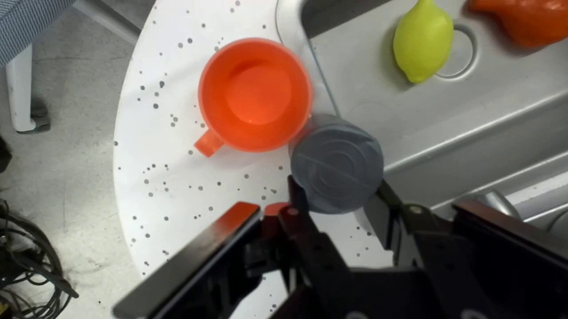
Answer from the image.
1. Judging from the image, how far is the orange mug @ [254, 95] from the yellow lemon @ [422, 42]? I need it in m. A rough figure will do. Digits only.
0.13
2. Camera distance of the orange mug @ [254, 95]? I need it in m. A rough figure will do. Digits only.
0.20
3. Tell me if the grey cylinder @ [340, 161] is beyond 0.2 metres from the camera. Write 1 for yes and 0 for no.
0
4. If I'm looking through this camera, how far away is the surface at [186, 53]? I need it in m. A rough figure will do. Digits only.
0.20
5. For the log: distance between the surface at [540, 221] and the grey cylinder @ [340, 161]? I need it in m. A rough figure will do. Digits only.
0.16
